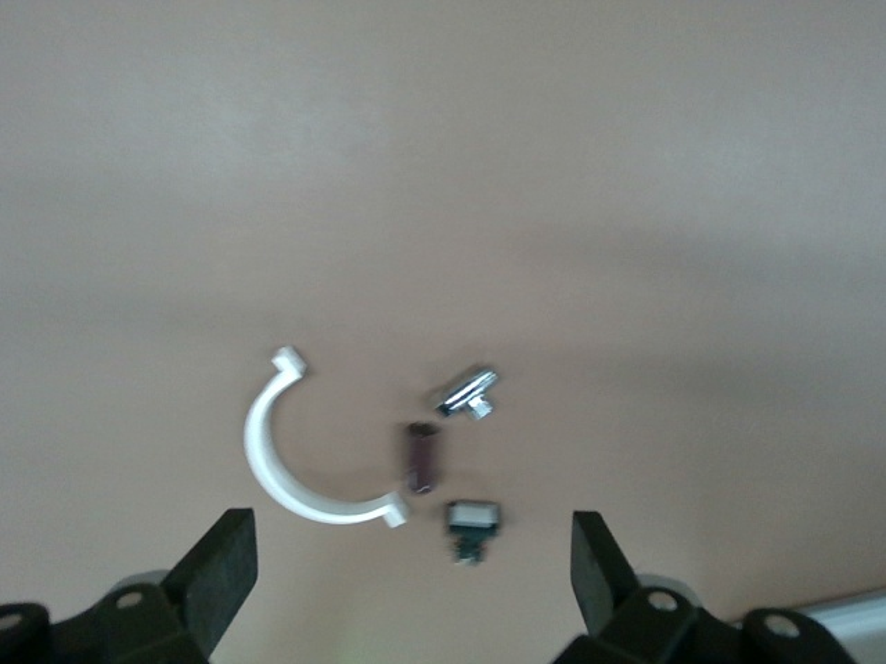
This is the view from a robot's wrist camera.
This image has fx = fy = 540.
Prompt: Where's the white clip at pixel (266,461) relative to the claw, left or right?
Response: left

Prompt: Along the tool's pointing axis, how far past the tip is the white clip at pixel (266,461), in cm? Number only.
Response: 33.8

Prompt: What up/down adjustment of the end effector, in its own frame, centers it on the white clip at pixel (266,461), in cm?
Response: 8.5 down

